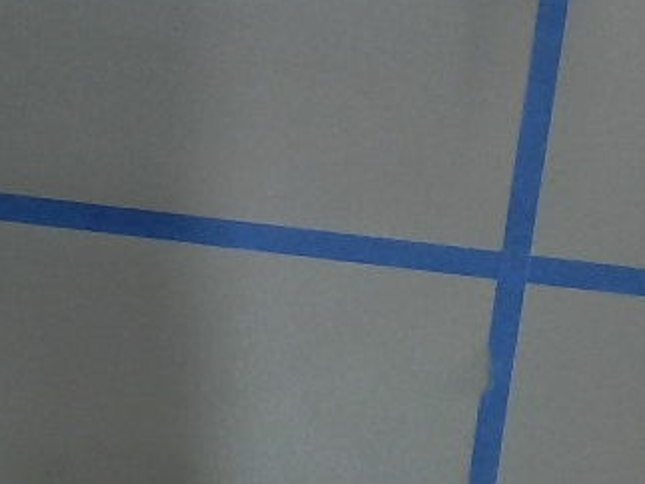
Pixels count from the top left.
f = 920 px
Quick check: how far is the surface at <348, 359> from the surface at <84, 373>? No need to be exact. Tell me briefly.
Around 9 cm.
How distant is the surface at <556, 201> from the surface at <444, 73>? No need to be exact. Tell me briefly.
Close to 6 cm.
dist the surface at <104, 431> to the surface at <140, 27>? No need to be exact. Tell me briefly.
~14 cm
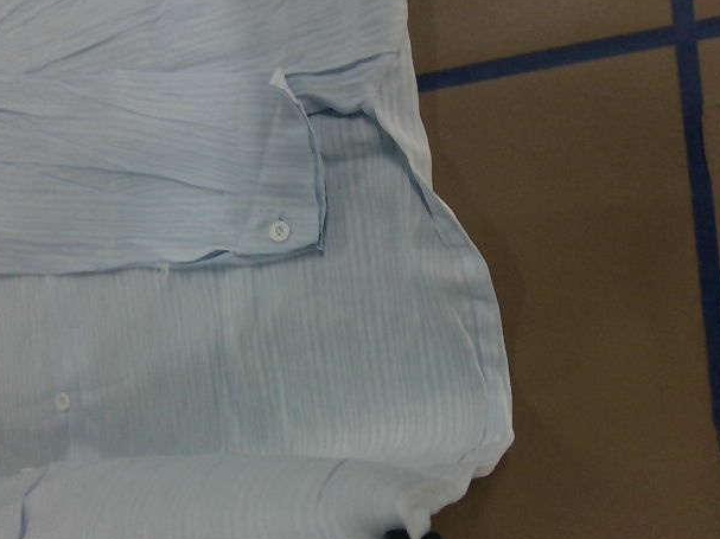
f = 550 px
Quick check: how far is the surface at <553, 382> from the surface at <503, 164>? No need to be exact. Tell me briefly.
Around 12 cm.
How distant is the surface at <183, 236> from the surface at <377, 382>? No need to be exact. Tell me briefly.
Close to 15 cm.
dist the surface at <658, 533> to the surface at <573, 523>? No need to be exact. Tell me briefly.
~4 cm
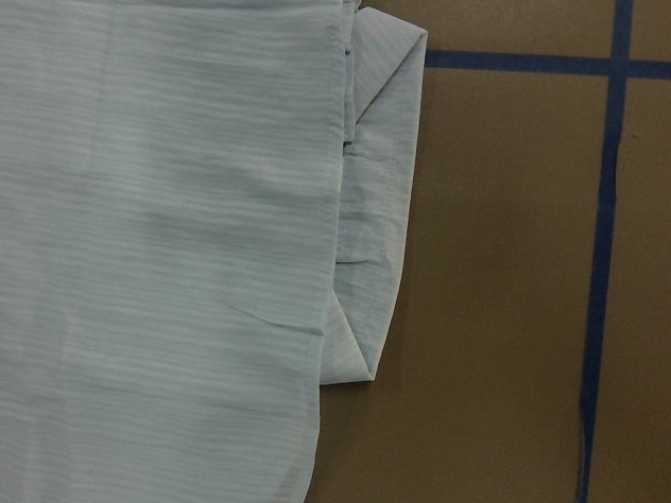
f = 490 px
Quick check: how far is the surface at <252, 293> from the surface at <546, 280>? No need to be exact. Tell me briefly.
Around 17 cm.
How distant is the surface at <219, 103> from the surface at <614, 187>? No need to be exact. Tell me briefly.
Close to 23 cm.
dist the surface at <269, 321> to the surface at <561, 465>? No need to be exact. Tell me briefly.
~19 cm
